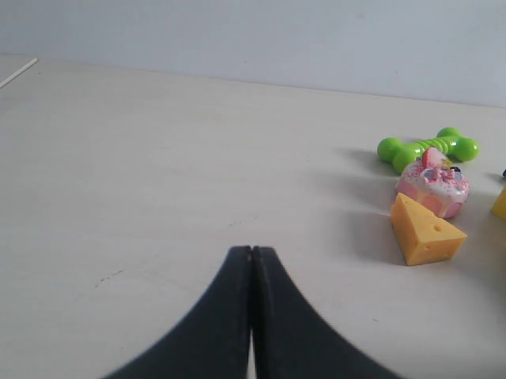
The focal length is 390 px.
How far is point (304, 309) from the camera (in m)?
0.082
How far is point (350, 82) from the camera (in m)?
0.665
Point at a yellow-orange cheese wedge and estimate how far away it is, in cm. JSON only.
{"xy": [426, 230], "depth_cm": 33.7}
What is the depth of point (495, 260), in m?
0.363
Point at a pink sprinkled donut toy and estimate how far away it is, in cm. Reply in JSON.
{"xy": [432, 184], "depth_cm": 38.2}
